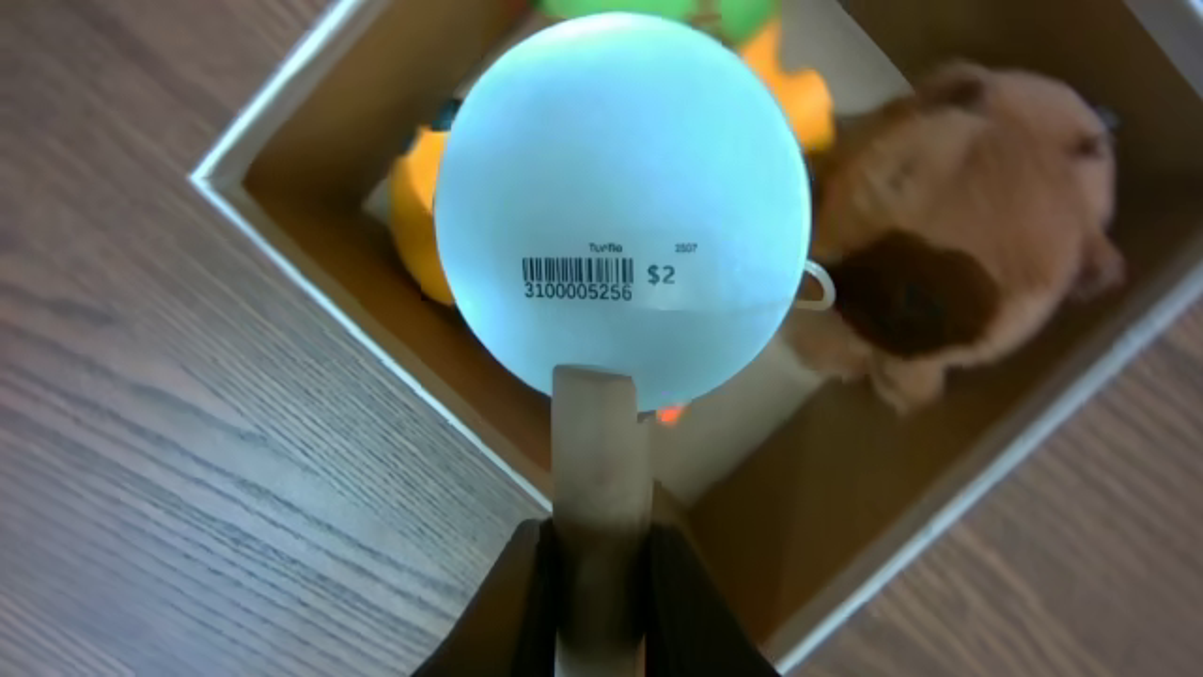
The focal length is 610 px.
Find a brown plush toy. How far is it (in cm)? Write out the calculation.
Location: (967, 179)
Endpoints: (873, 114), (1020, 345)
Apparent size = √((1020 - 873)² + (345 - 114)²) = 274 px
Real size ≈ 6.8 cm
Distance = focal length × real size / apparent size = 610 × 6.8 / 274 = 15.1 cm
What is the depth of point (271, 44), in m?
0.224
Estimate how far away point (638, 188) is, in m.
0.070
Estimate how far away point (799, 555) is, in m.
0.181
